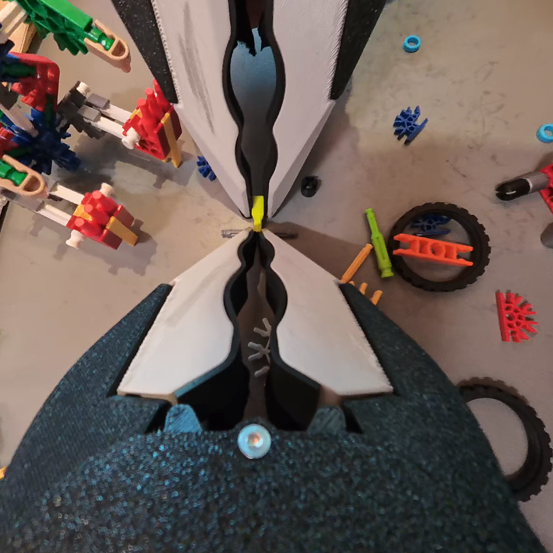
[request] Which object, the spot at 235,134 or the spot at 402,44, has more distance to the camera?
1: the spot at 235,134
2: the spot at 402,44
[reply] 2
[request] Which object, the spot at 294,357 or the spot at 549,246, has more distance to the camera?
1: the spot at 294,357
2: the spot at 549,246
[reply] 2
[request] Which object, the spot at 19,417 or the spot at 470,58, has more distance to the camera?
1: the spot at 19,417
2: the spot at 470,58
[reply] 2
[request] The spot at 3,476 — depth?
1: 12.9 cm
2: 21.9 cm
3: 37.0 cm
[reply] 1
